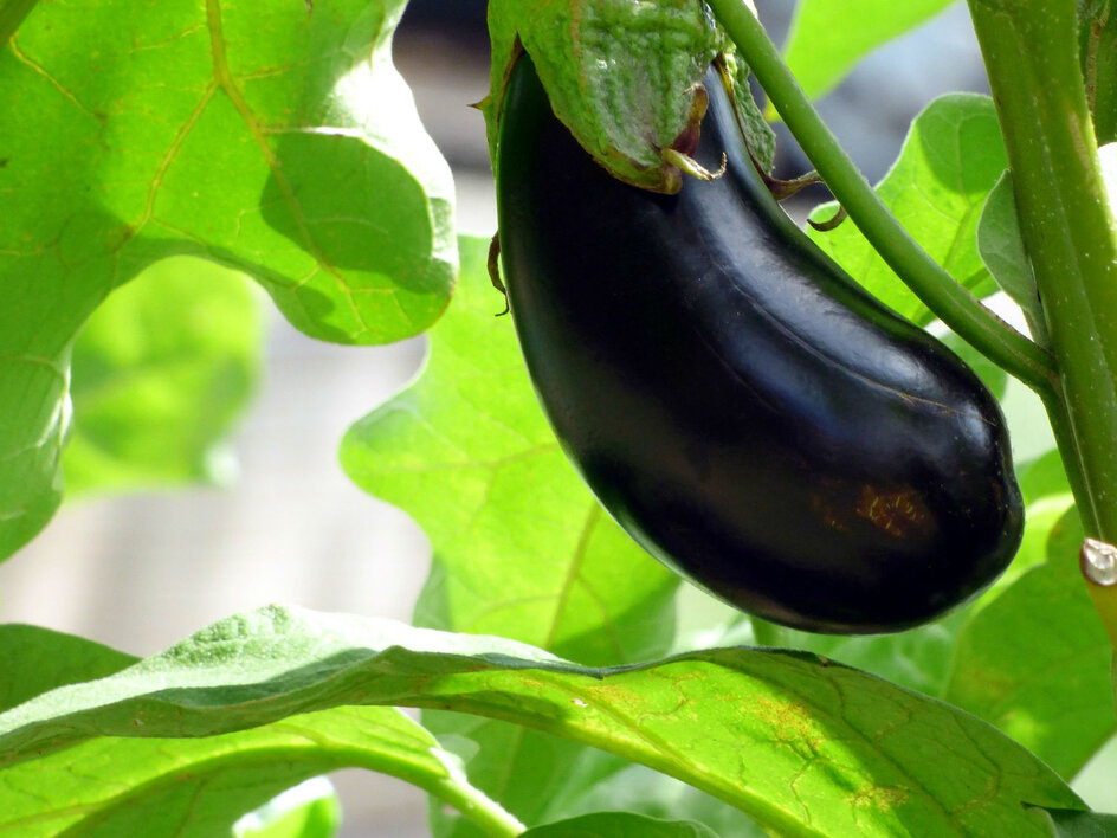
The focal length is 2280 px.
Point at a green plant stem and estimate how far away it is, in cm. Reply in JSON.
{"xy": [828, 147], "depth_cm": 44.7}
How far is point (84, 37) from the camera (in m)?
0.58
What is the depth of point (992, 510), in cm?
45.4
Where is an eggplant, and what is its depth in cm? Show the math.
Position in the image: (747, 388)
Edge pixels: (499, 144), (964, 597)
Apparent span = sqrt((964 - 499)^2 + (597 - 144)^2) = 649 px
Actual span: about 12.9 cm
Distance from the camera = focal length * actual span / apparent span = 2280 * 12.9 / 649 = 45.3 cm
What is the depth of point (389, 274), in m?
0.62
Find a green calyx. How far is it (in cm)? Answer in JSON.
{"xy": [612, 47], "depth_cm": 46.5}
